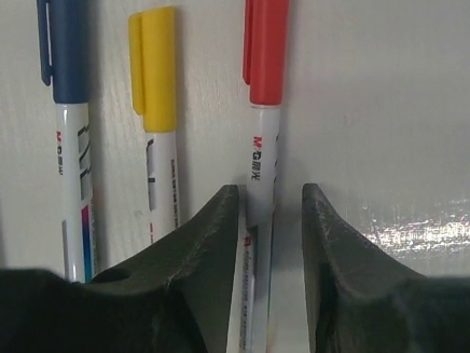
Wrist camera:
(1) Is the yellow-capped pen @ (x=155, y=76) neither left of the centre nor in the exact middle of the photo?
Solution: no
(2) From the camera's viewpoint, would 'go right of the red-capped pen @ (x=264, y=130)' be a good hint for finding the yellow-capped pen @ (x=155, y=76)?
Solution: no
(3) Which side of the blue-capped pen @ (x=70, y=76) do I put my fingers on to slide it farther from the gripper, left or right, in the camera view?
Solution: right
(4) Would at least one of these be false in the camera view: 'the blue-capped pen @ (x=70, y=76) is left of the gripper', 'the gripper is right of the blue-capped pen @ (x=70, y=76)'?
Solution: no
